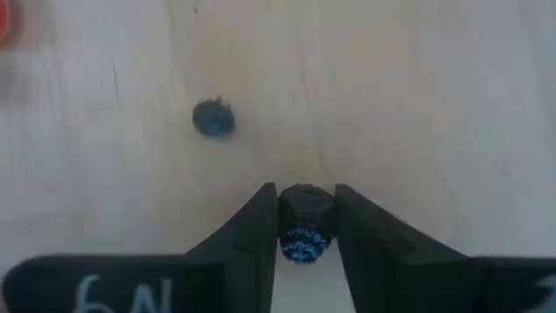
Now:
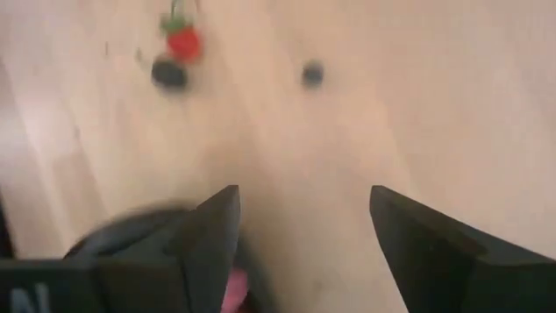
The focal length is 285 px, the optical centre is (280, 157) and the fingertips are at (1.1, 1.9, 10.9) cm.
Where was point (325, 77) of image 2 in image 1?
[237, 122]
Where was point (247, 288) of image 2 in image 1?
out of view
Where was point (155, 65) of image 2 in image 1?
out of view
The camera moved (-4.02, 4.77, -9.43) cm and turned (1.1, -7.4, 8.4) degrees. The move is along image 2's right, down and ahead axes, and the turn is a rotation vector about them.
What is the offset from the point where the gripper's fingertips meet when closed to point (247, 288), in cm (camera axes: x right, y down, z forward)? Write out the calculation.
In image 1: out of view, so can't triangulate
Estimated depth ≈ 19.7 cm
Right of the camera = (x − centre x) × depth / focal length = (247 − 280) × 19.7 / 285 = -2.3 cm
Down from the camera = (y − centre y) × depth / focal length = (288 − 157) × 19.7 / 285 = 9.1 cm
From the fingertips = (right, down, depth) − fingertips = (-2.3, 9.1, 19.7) − (1.1, 1.9, 10.9) = (-3.4, 7.2, 8.8) cm
Between the fingers? no
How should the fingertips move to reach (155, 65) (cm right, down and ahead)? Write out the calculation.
In image 1: out of view, so can't triangulate
Estimated depth ≈ 21.9 cm
Right of the camera = (x − centre x) × depth / focal length = (155 − 280) × 21.9 / 285 = -9.6 cm
Down from the camera = (y − centre y) × depth / focal length = (65 − 157) × 21.9 / 285 = -7.1 cm
From the fingertips = (right, down, depth) − fingertips = (-9.6, -7.1, 21.9) − (1.1, 1.9, 10.9) = (-10.7, -9.0, 11.0) cm
Between the fingers? no
